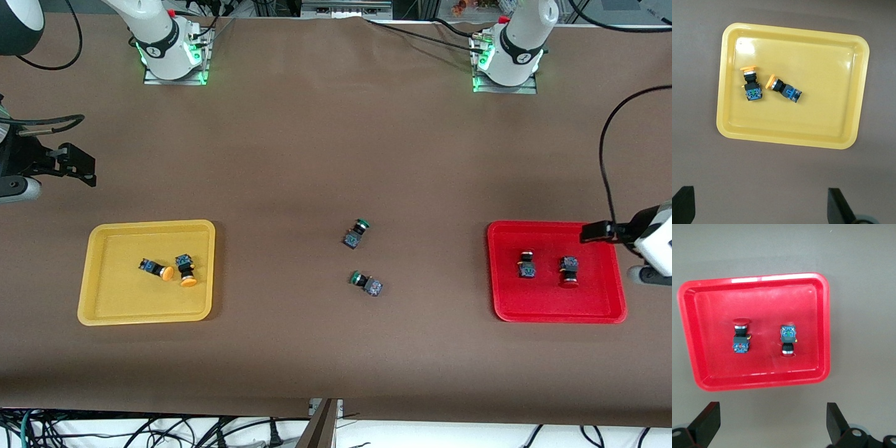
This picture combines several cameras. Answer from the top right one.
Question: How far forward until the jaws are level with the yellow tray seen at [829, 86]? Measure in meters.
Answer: 0.397 m

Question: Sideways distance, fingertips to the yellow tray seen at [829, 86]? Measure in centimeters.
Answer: 14.0 cm to the right

